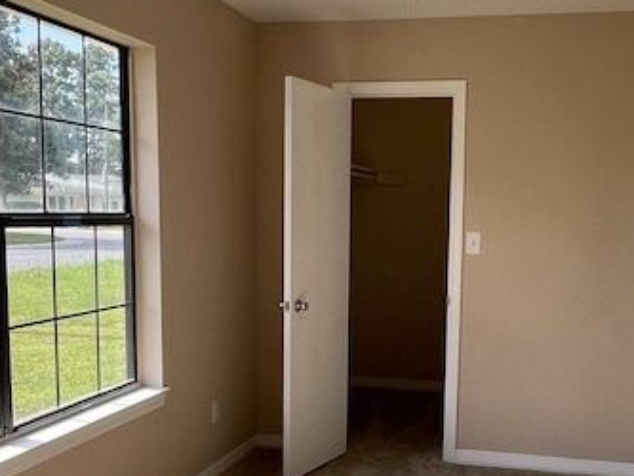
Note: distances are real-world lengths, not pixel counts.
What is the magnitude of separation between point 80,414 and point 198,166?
1.29 m

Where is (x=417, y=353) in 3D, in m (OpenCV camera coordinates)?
(0.78, 0.89, 5.67)

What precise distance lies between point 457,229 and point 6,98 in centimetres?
224

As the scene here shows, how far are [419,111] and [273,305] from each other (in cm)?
216

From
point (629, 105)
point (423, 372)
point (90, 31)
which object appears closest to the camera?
point (90, 31)

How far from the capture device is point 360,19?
13.4 feet

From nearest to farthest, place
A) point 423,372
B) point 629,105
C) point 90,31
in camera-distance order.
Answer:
point 90,31 → point 629,105 → point 423,372

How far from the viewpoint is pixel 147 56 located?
10.7 feet

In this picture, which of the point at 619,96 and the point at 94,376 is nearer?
the point at 94,376

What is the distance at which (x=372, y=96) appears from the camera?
4.14 metres

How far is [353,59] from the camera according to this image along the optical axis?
13.5ft

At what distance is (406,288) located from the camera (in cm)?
573

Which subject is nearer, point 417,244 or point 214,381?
point 214,381

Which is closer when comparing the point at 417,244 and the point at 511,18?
the point at 511,18

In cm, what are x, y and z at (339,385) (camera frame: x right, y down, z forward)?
(13, 81, 407)

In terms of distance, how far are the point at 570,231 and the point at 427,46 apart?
1.21 metres

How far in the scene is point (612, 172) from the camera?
3715mm

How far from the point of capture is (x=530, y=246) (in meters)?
3.84

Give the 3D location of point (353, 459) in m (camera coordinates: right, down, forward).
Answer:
(0.20, 1.22, 4.01)

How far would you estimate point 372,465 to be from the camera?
12.8 ft

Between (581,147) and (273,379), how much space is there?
2.11 m

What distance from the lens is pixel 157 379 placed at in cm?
330

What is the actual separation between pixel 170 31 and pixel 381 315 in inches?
119
